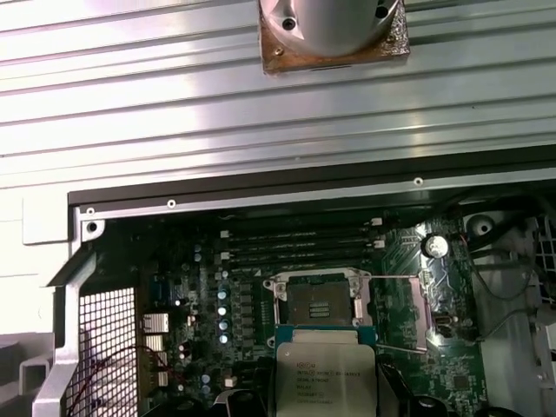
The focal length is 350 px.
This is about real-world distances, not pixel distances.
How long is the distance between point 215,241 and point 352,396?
0.222m

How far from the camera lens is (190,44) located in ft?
1.293

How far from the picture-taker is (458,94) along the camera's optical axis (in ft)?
1.193

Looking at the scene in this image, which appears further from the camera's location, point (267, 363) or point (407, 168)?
point (407, 168)

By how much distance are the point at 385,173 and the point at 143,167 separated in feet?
0.941

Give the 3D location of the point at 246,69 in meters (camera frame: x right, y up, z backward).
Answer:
(-0.036, 0.159, -0.386)

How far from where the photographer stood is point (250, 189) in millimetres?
194

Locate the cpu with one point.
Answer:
(327,382)

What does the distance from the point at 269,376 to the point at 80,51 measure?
1.423 feet

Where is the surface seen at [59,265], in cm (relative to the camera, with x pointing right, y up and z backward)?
(-13.0, -3.2, -20.3)

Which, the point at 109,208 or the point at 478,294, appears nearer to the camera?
the point at 109,208

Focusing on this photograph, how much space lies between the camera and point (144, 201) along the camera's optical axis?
199 millimetres

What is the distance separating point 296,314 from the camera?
1.065ft

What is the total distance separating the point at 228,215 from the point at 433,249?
195 mm

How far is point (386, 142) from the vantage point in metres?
0.365

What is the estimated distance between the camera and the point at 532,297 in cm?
32.3

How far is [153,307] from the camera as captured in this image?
0.325 m

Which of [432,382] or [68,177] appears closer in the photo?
[432,382]
